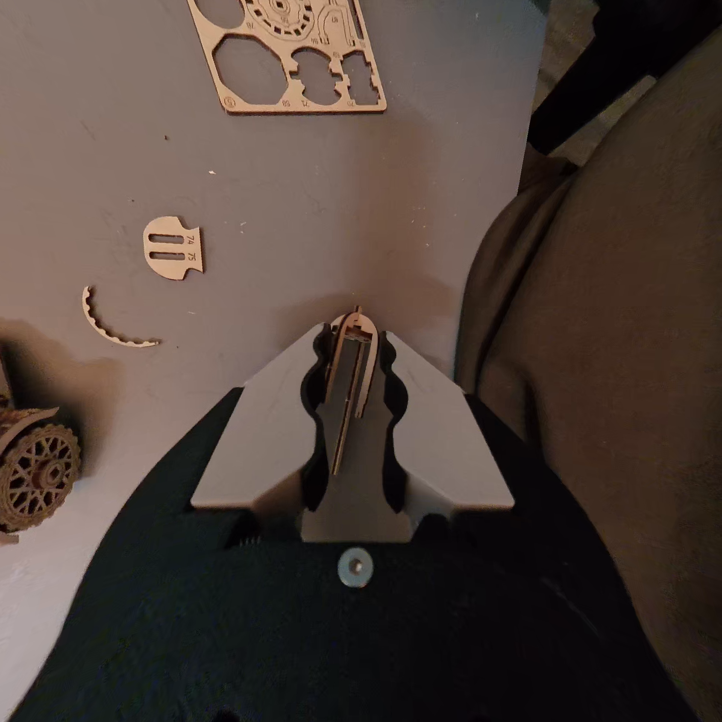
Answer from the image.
the grey table at 312,214 camera depth = 0.16 m
range the spot at 345,320 to the grey table at 312,214 = 0.06 m
line length the spot at 130,102 to the spot at 370,481 = 0.21 m
